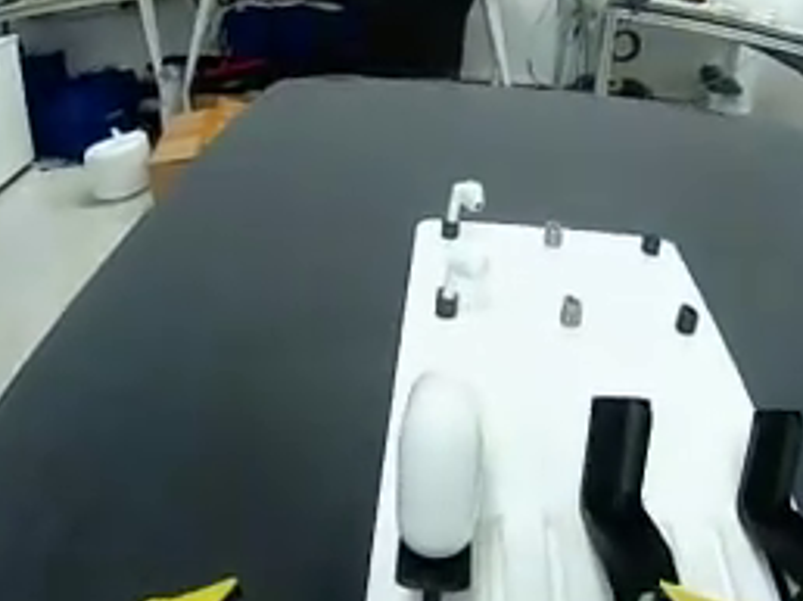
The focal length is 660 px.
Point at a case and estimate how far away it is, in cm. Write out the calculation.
Position in the image: (440, 462)
Edges: (438, 372), (438, 558)
Size in pixels = 558 - 372 = 186 px
True size: about 5.2 cm
Depth = focal length * true size / size in pixels = 660 * 5.2 / 186 = 18.5 cm
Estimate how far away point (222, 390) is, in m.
0.274
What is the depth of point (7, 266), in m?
1.763
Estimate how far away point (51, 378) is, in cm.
27.0
